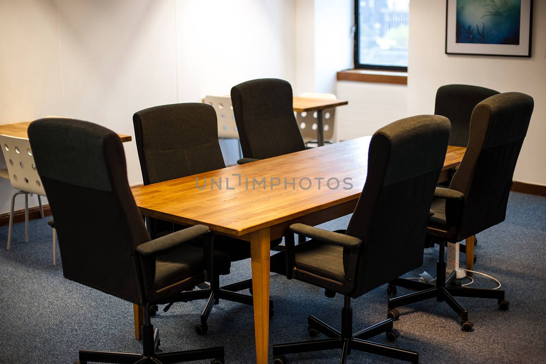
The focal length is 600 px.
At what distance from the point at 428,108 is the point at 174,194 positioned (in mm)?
3921

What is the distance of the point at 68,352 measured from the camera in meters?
2.83

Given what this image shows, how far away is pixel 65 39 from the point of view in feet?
16.1

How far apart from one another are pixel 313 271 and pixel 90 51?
342 cm

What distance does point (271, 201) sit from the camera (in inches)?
105

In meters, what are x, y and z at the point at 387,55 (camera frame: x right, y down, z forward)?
(1.35, -1.48, 7.07)

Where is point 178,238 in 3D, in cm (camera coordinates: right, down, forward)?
(-36, 21, 226)

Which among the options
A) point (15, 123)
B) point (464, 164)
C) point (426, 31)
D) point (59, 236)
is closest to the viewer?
point (59, 236)

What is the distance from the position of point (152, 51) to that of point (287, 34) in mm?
1877

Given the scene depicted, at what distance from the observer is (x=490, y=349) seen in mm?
2801

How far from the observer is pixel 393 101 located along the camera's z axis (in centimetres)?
670

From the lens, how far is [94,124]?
2.04 metres

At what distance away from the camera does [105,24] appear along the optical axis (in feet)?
16.9

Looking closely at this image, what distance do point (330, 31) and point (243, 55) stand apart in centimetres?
123

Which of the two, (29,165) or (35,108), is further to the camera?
(35,108)

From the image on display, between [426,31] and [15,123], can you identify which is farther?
[426,31]

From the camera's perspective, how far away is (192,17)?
19.1ft

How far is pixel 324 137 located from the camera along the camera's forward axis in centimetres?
559

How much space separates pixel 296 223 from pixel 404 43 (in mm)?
4860

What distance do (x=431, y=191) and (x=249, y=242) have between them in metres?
1.01

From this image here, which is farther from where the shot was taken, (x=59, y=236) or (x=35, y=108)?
(x=35, y=108)

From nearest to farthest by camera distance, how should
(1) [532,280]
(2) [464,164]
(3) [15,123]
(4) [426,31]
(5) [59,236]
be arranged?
1. (5) [59,236]
2. (2) [464,164]
3. (1) [532,280]
4. (3) [15,123]
5. (4) [426,31]

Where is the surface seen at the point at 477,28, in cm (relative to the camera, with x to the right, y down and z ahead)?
(188, -141, 555)
